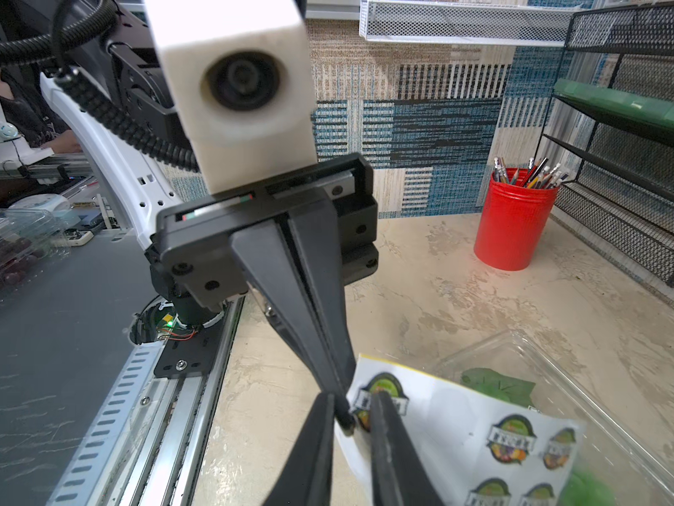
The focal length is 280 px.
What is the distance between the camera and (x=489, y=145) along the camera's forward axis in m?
0.677

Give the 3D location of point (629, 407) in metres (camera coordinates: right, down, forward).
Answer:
(0.354, 0.174, 0.325)

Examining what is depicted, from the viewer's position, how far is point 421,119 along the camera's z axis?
2.087ft

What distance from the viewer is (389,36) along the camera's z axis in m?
0.487

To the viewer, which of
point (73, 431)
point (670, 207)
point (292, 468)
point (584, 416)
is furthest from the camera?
point (670, 207)

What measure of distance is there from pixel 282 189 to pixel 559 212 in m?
0.755

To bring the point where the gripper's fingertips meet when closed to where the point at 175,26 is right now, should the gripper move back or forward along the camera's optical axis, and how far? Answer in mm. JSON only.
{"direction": "back", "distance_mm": 27}

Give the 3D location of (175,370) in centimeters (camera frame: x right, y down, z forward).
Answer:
(-21.3, 14.5, 39.0)

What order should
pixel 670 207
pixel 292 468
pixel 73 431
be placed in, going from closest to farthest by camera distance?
pixel 292 468 < pixel 73 431 < pixel 670 207

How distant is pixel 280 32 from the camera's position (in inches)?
2.79

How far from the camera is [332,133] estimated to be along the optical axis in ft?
2.106

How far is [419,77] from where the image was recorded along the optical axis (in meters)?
0.589

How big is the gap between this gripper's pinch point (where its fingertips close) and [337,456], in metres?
0.259

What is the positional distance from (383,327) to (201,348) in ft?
0.872

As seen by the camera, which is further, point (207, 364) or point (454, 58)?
point (454, 58)

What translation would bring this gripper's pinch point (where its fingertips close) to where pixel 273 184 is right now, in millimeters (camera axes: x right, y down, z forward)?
(-37, -82, 47)

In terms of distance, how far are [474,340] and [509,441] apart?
35.8 cm

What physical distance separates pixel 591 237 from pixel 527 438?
2.289 ft

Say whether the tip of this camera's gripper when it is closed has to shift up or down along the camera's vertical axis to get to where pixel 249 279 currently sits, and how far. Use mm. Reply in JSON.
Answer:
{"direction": "up", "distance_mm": 40}

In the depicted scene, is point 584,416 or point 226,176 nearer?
point 226,176

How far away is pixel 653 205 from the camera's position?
1.593ft

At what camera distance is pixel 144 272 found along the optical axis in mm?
566

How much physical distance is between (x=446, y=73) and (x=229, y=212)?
2.076ft

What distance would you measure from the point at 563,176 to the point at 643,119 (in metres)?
0.108

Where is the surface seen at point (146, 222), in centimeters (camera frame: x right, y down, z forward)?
(-22.6, -3.4, 35.3)

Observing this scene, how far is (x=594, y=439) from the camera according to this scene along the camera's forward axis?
11.85 inches
